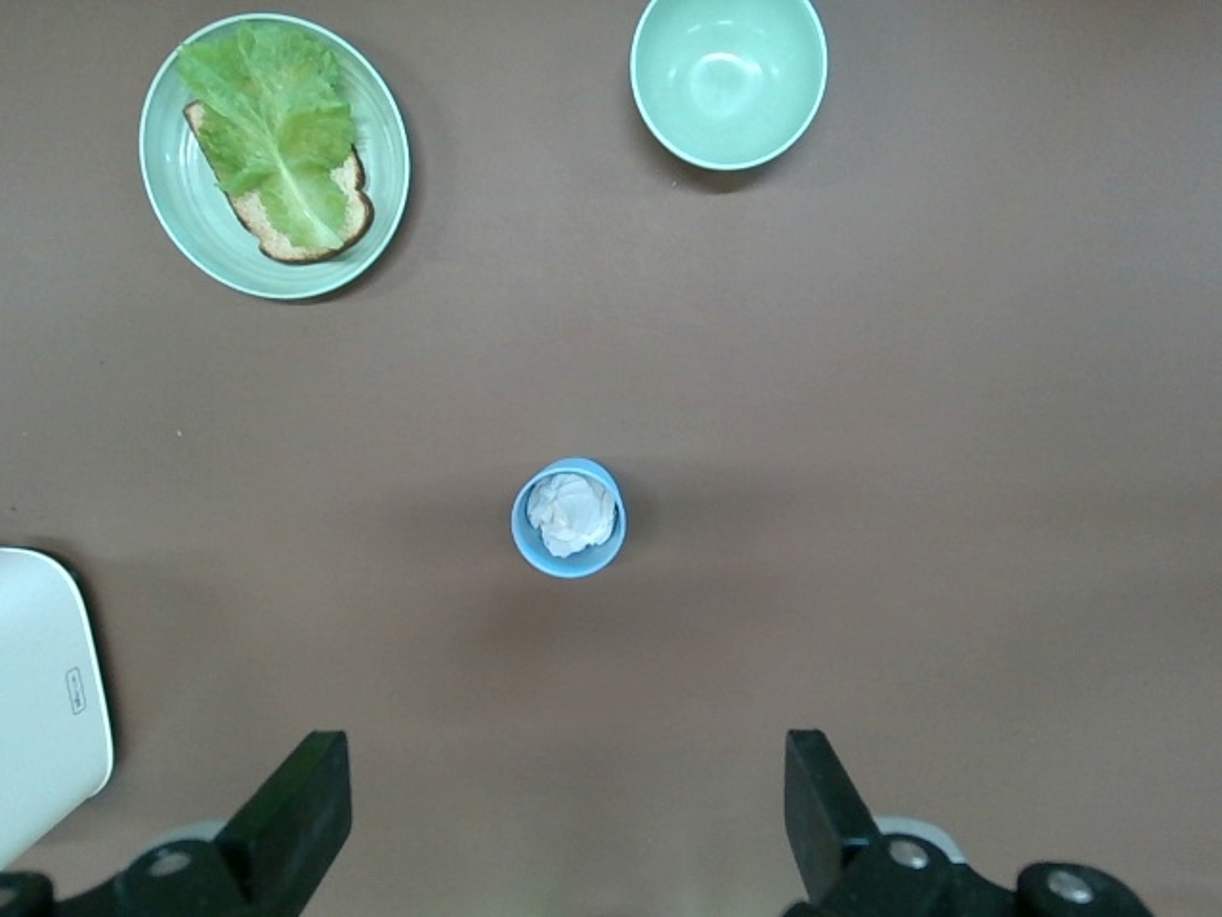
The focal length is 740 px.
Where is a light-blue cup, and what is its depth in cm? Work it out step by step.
Position in the image: (592, 558)
Opposite edges: (544, 469), (595, 572)
Apparent span = √((595 - 544)² + (572 - 469)²) = 115 px
Actual span ≈ 8.4 cm
Distance from the camera = focal length × actual span / apparent span = 740 × 8.4 / 115 = 54.1 cm
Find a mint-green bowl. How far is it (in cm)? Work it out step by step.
Position in the image: (728, 71)
Opposite edges: (632, 85), (823, 85)
Apparent span = 823 - 632 = 191 px
Actual span ≈ 13.2 cm
Distance from the camera = focal length × actual span / apparent span = 740 × 13.2 / 191 = 51.1 cm
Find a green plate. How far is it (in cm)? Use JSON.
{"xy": [193, 211], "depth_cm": 56.2}
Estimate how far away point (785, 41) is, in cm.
52.0
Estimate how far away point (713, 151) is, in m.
0.543
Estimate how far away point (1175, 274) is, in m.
0.575
